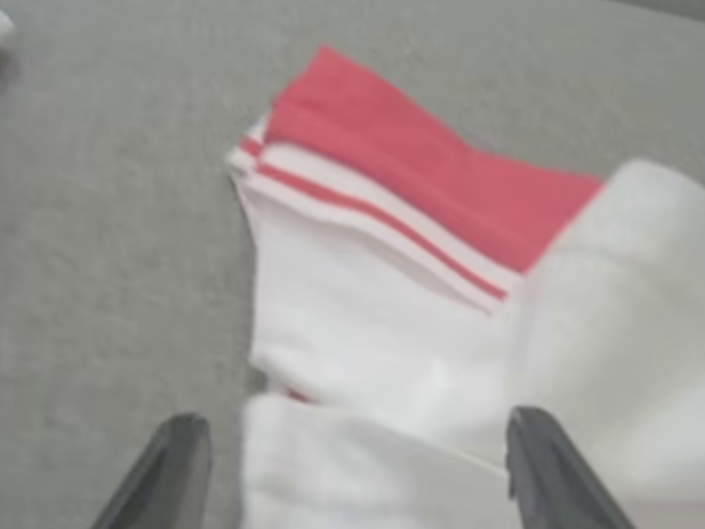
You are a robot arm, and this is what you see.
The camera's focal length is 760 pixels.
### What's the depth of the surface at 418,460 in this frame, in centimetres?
12.3 cm

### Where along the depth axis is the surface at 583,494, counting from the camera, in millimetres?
85 mm

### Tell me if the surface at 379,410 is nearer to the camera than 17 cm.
yes

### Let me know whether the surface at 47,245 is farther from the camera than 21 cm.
no

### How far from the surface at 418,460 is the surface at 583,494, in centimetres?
4.2 cm

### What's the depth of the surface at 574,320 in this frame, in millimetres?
125 mm

